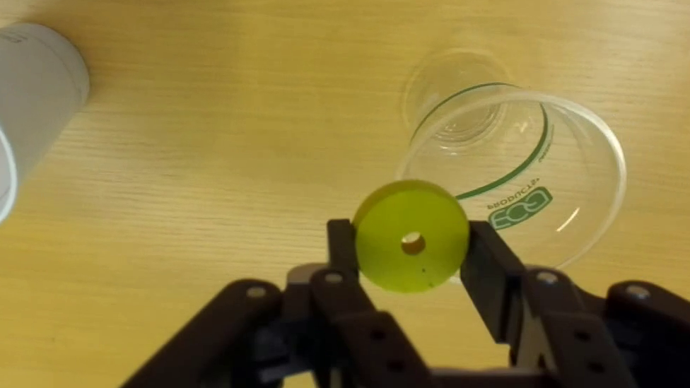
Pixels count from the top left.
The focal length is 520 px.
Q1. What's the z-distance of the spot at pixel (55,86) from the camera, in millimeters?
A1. 259 mm

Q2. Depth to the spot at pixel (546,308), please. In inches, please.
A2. 4.4 in

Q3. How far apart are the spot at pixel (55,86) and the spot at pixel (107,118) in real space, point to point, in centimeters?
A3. 6.0 cm

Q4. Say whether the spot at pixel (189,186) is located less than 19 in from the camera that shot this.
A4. yep

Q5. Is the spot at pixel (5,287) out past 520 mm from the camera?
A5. nope

